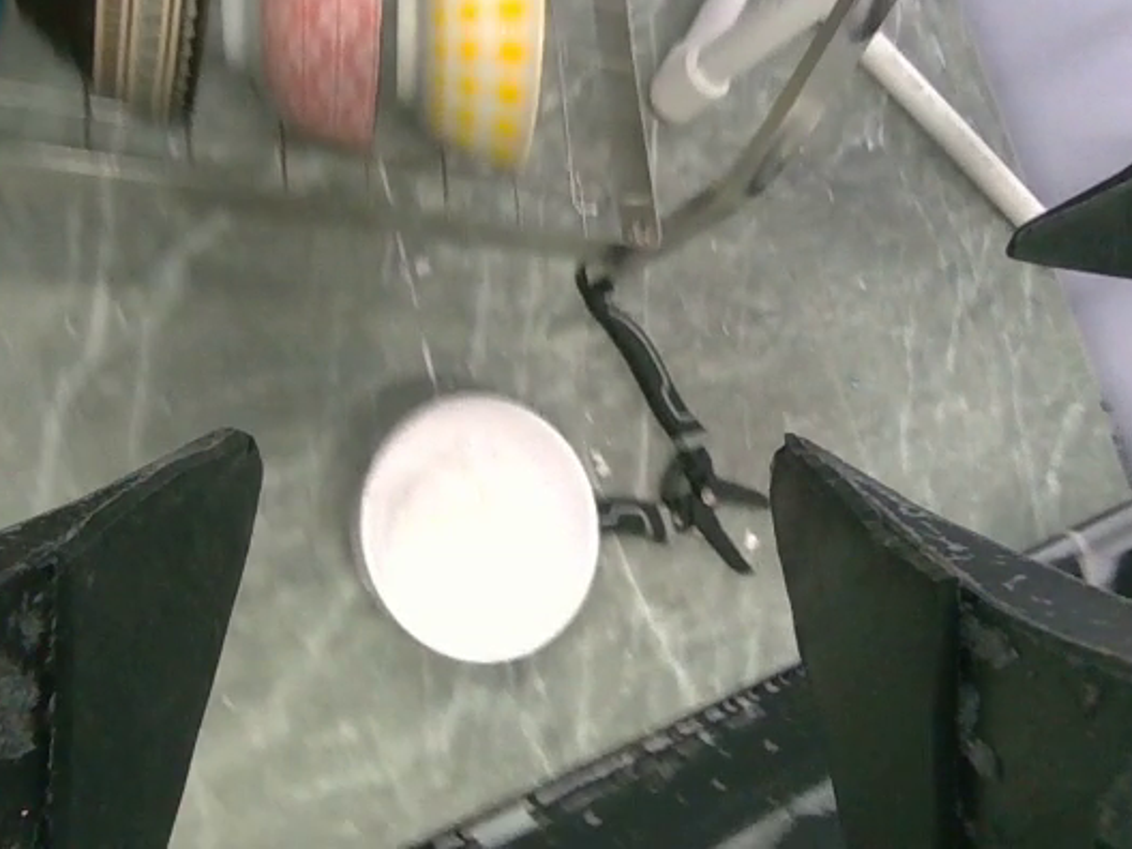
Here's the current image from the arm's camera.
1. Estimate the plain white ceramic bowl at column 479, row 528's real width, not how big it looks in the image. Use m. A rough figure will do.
0.11 meters or so.
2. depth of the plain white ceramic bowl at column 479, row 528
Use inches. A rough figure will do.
About 16 inches.
